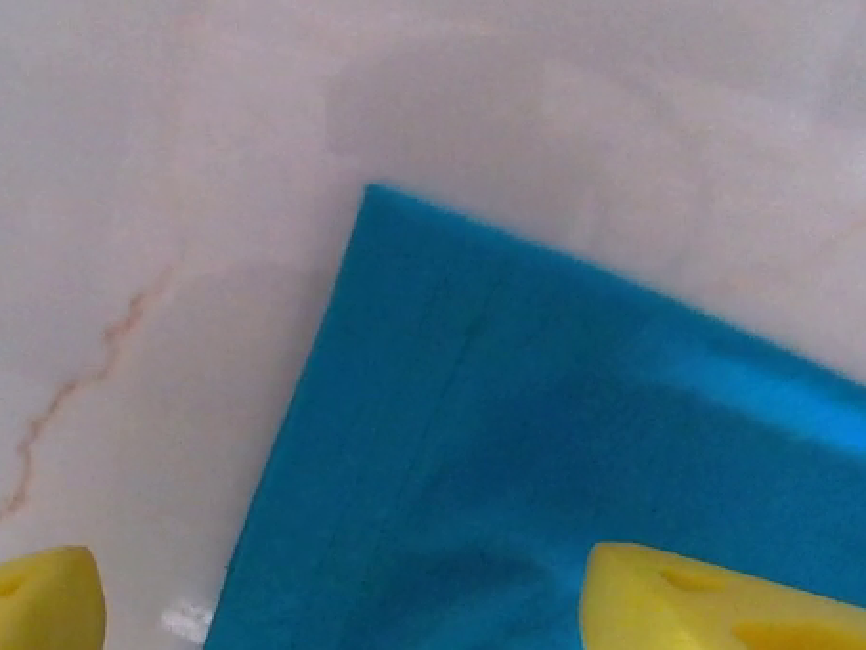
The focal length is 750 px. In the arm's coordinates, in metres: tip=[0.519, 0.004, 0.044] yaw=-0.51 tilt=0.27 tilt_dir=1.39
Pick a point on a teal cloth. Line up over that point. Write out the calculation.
Teal cloth: at (507, 410)
Where the gripper would land: (351, 516)
Gap right in the image: about 0.022 m
Gap up in the image: about 0.017 m
Image right, in the arm's axes = (cos(yaw), sin(yaw)) = (cos(-0.51), sin(-0.51)) = (0.873, -0.488)
Image up, in the arm's axes = (-sin(yaw), cos(yaw)) = (0.488, 0.873)
Move = gap right * image right + gap up * image up = 0.022 * (0.873, -0.488) + 0.017 * (0.488, 0.873) = (0.028, 0.004) m
Goal = tip + move = (0.519, 0.004) + (0.028, 0.004) = (0.547, 0.008) m
Distance to move = sqrt(0.028^2 + 0.004^2) = 0.028 m
Already lined up (within 0.02 m)? 0.028 >= 0.02, so no
